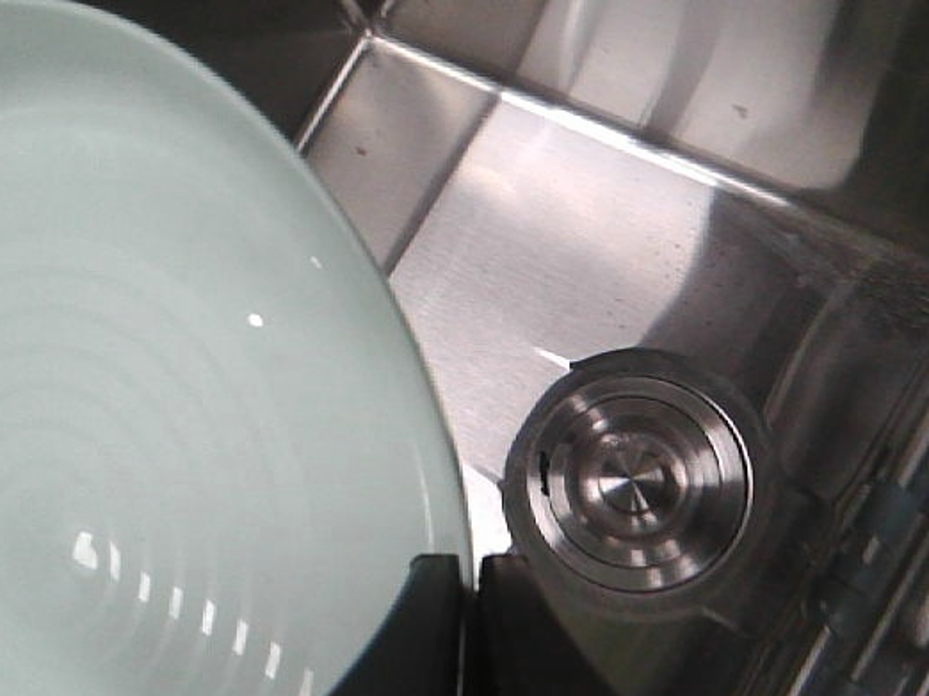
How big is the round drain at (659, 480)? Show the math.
Physical size ~ 11.6 cm
Opposite edges: (526, 425), (746, 517)
Apparent size = sqrt((746 - 526)**2 + (517 - 425)**2) = 238 px
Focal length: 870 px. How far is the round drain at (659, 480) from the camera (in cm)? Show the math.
Distance = focal length * physical size / apparent size = 870 * 11.6 / 238 = 42.4 cm
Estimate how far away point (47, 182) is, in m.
0.156
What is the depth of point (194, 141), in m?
0.144
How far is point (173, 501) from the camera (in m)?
0.152
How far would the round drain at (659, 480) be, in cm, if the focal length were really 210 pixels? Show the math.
Distance = focal length * physical size / apparent size = 210 * 11.6 / 238 = 10.2 cm
